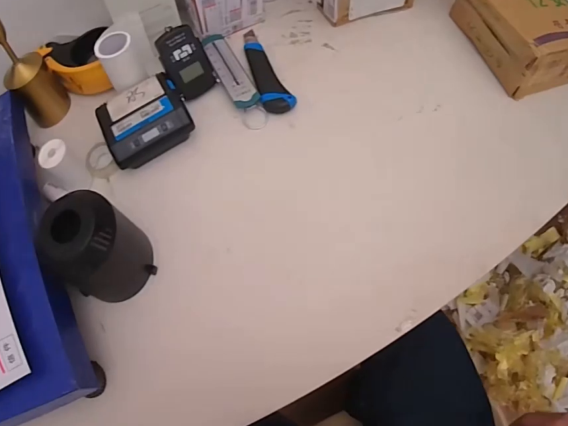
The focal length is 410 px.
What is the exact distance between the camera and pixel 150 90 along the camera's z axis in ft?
1.57

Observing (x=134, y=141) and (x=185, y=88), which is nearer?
(x=134, y=141)

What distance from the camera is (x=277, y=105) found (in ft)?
1.66

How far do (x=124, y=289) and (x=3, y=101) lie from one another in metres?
0.30

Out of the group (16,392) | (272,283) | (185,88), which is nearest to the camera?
(16,392)

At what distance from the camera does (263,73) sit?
532 mm

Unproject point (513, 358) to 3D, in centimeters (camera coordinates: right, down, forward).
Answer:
(60.8, 39.7, 91.5)

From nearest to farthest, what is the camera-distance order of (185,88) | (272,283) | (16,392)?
(16,392), (272,283), (185,88)

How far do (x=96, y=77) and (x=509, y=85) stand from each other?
1.933 ft

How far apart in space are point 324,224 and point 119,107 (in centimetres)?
29.3

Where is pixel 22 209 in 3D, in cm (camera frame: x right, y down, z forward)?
(-28.2, -0.1, 37.3)

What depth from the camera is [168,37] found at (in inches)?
18.42

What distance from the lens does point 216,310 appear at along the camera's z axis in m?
0.44

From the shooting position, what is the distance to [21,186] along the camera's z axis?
0.39 m

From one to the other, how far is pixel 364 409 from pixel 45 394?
48.3 centimetres

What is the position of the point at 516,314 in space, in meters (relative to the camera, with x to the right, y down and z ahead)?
(0.626, 0.280, 0.946)

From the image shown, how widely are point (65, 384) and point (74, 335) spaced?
54mm

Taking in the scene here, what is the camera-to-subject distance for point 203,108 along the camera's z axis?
526 mm

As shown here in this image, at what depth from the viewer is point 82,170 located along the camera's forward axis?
498 millimetres

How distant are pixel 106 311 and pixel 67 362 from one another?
4.61 inches

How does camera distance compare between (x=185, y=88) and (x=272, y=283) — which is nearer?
(x=272, y=283)

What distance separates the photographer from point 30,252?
35.4 centimetres
